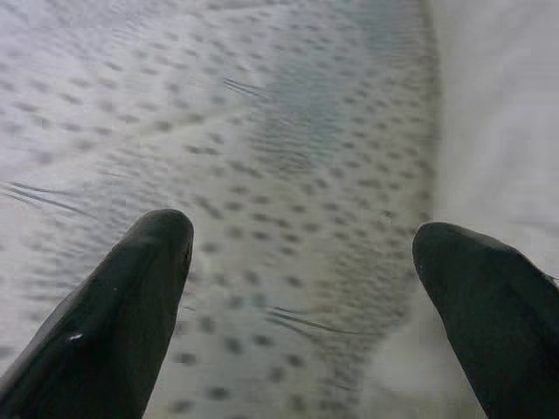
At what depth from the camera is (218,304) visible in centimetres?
18.7

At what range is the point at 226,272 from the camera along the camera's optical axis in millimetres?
195

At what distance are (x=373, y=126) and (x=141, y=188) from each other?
176mm

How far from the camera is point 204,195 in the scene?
0.212 metres

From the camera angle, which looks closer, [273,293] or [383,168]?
[273,293]

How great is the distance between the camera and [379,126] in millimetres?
280

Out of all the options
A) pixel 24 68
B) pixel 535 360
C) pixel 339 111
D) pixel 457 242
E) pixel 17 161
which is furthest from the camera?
pixel 339 111

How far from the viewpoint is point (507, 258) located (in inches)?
2.86

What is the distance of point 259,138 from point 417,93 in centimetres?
15.9

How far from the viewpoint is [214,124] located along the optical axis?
23.7cm

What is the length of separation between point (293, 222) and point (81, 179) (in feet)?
0.401

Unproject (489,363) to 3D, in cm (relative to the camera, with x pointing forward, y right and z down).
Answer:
(7.2, 4.1, 3.1)

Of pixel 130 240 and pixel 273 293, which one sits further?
pixel 273 293

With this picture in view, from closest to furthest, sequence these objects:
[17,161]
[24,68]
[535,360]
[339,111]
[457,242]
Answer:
1. [535,360]
2. [457,242]
3. [17,161]
4. [24,68]
5. [339,111]

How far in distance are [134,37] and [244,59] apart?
7.9 centimetres

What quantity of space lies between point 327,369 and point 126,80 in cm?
21.6

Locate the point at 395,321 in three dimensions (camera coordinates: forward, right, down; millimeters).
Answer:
(211, 64, 65)

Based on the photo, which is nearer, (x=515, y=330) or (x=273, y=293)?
(x=515, y=330)

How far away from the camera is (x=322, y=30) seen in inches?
12.38

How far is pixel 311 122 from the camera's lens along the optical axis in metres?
0.262

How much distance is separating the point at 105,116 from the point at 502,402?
233 millimetres

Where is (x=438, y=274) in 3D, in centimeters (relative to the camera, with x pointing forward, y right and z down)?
(9.2, 3.9, 1.6)

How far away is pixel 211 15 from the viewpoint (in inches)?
11.16
